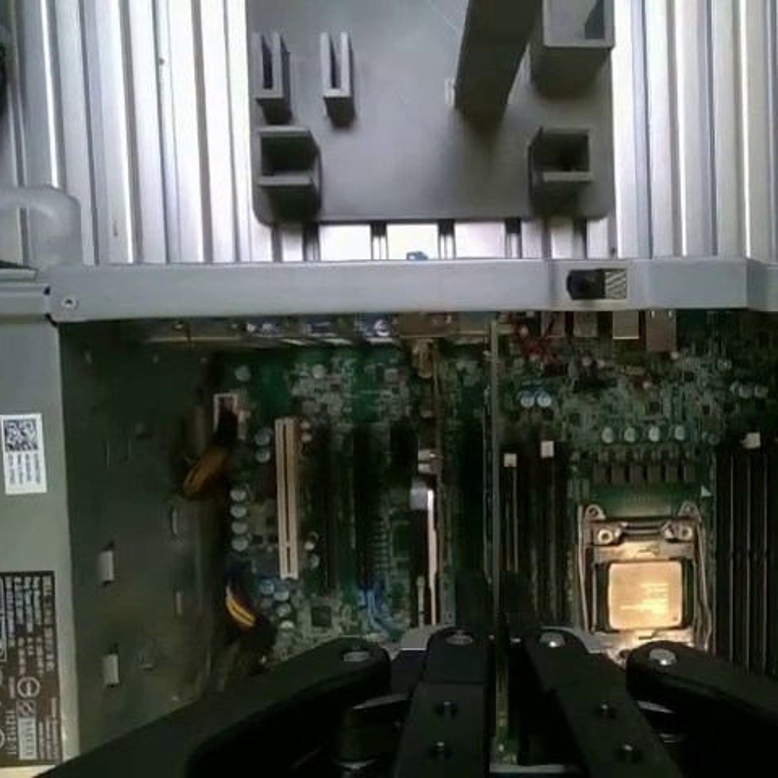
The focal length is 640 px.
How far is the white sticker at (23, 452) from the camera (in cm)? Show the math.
Actual size: about 2.5 cm
Endpoints: (20, 415), (27, 493)
Size in pixels = sqrt((27 - 20)^2 + (493 - 415)^2) = 78 px
Depth = focal length * actual size / size in pixels = 640 * 2.5 / 78 = 20.5 cm
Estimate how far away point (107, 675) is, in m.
0.228
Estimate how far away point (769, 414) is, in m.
0.366
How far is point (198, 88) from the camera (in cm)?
36.1
